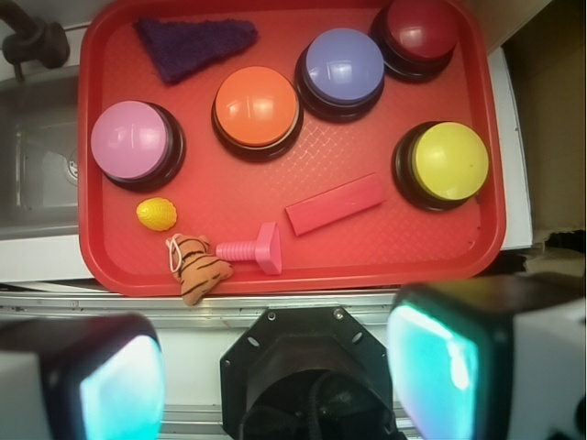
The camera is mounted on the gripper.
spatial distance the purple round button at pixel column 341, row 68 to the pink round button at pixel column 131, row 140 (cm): 20.1
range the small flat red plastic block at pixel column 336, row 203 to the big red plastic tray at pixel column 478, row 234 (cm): 15.2
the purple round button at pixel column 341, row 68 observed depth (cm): 26.9
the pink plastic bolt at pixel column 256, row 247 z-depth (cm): 25.4
